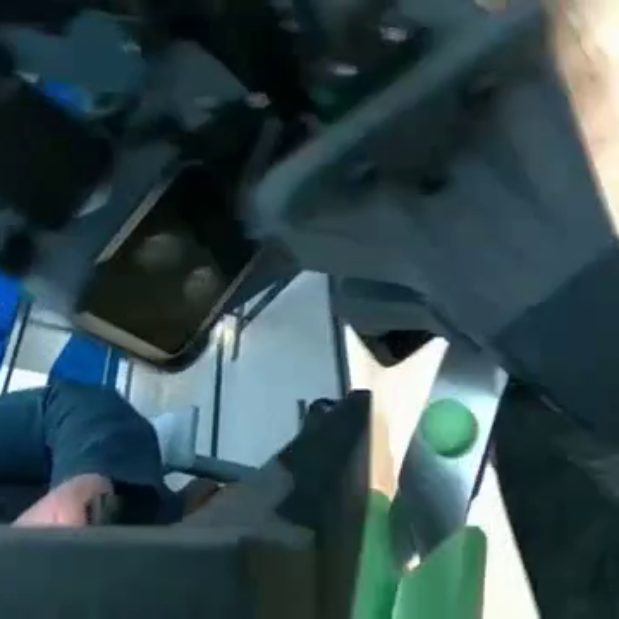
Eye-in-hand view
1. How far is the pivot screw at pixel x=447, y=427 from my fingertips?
5 millimeters
